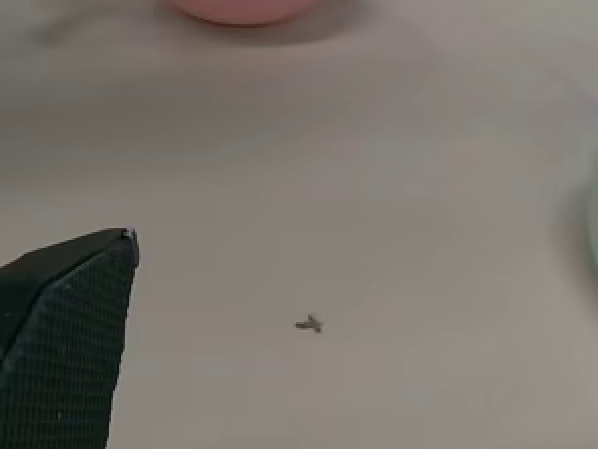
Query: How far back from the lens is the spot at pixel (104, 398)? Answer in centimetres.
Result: Approximately 9.2 cm
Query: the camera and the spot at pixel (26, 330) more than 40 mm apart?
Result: Yes
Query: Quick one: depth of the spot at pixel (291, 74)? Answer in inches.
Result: Approximately 14.4 in
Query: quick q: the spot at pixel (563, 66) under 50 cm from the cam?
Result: Yes
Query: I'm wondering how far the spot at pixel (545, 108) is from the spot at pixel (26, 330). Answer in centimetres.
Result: Approximately 34.8 cm
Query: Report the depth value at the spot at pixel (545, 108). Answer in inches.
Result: Approximately 15.0 in
